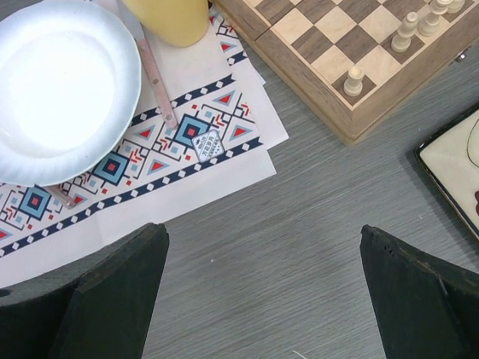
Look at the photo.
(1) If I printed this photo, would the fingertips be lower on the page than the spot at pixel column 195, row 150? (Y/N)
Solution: Y
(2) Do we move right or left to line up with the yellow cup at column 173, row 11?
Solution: left
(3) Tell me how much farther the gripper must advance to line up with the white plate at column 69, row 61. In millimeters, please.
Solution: 272 millimeters
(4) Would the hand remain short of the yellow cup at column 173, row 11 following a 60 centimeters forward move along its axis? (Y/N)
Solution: N
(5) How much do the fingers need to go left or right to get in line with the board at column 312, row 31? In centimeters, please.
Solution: right 5 centimeters
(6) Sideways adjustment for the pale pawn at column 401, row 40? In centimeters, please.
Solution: right 13 centimeters
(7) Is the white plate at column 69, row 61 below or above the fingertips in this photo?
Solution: above
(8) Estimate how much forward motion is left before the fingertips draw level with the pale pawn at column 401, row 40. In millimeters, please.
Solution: 219 millimeters
